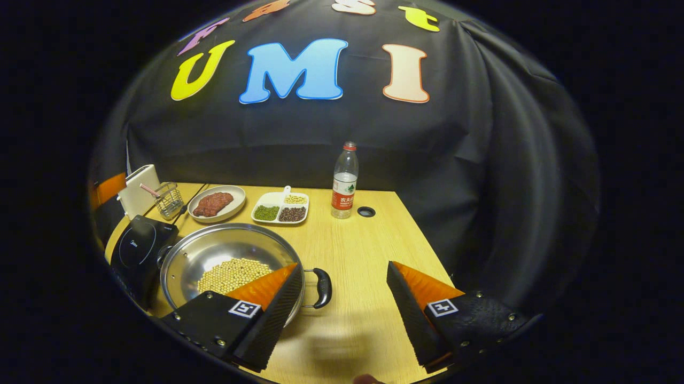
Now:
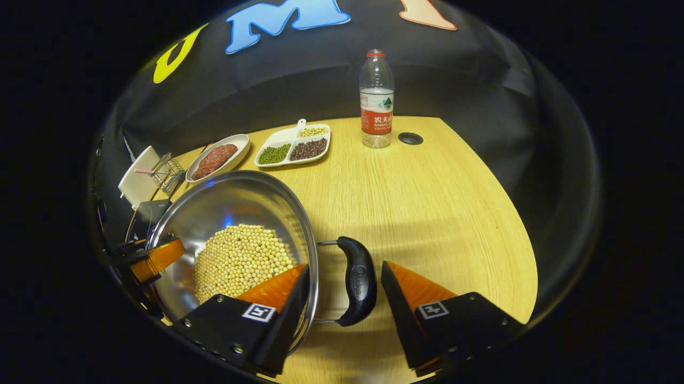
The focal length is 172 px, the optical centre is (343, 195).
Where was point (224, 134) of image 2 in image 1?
[221, 179]
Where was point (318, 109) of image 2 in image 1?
[302, 177]
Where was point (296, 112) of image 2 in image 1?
[285, 177]
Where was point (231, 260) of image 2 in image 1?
[235, 280]
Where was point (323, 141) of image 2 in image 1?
[302, 209]
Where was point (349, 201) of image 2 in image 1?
[318, 254]
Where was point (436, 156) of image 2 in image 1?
[383, 225]
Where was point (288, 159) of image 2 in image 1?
[278, 219]
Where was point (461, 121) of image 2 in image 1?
[413, 193]
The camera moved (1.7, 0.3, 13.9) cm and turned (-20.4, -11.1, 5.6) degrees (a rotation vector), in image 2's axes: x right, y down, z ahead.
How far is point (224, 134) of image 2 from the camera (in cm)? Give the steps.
Match in image 1: (221, 179)
Lens distortion: too large to triangulate
Depth ≈ 46.3 cm
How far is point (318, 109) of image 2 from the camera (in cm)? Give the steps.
Match in image 1: (302, 177)
Lens distortion: too large to triangulate
Depth ≈ 41.4 cm
